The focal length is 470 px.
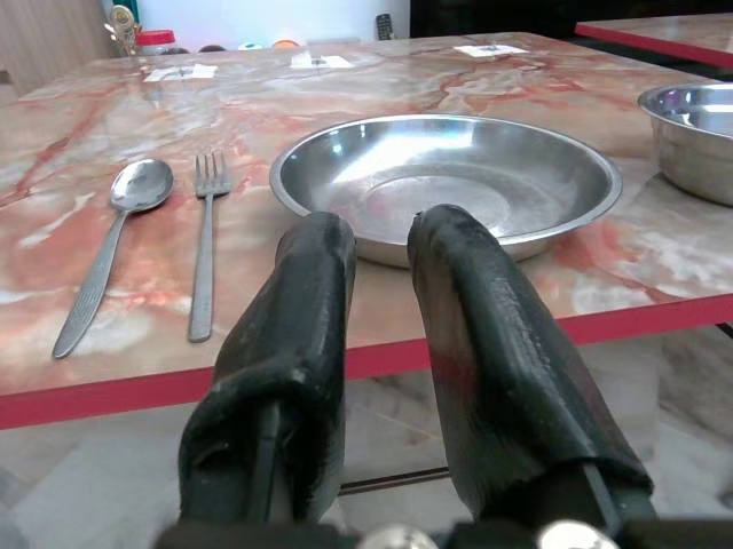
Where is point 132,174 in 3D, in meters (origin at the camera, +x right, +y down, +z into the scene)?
(-0.161, -0.065, 0.316)

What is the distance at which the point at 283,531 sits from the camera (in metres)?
0.052

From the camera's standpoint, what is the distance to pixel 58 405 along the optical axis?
177 mm

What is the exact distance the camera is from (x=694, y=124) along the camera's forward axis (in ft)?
1.057

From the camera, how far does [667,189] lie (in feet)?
0.965

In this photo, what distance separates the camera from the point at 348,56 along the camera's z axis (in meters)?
0.793

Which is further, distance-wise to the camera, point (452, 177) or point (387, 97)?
point (387, 97)

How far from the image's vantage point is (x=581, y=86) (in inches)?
21.45

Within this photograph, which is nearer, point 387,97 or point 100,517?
point 387,97

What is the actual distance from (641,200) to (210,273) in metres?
0.256

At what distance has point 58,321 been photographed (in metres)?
0.206

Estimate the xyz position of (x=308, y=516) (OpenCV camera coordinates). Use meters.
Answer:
(-0.010, 0.042, 0.077)

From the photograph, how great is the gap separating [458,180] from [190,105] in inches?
14.27

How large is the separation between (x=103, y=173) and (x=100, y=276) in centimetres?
16.1

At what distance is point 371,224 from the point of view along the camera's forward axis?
257 mm

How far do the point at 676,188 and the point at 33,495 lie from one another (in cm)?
119.4

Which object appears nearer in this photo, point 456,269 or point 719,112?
point 456,269

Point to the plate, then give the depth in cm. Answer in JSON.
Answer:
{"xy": [446, 178], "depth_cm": 30.2}
